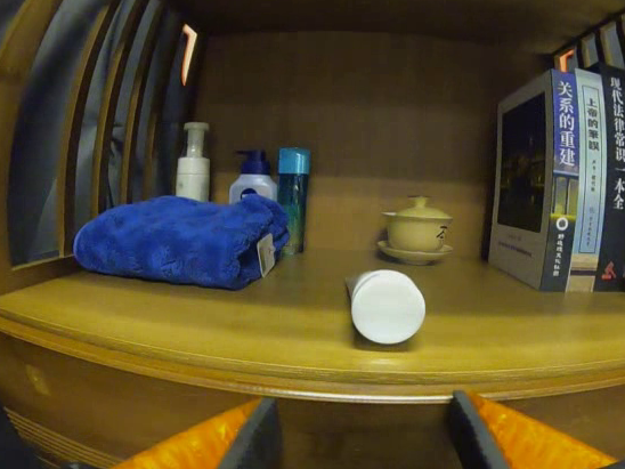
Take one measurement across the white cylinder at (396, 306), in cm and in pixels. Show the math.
Real size ~ 4.1 cm
Edges: (349, 312), (425, 303)
Apparent size = sqrt((425 - 349)**2 + (312 - 303)**2) = 77 px
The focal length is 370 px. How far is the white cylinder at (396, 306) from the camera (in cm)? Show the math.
Distance from the camera = focal length * real size / apparent size = 370 * 4.1 / 77 = 19.7 cm
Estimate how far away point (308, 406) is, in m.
0.15
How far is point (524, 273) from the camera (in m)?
0.39
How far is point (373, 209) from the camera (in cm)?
56.5
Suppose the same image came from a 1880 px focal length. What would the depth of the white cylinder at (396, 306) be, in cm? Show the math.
Distance from the camera = focal length * real size / apparent size = 1880 * 4.1 / 77 = 100.1 cm
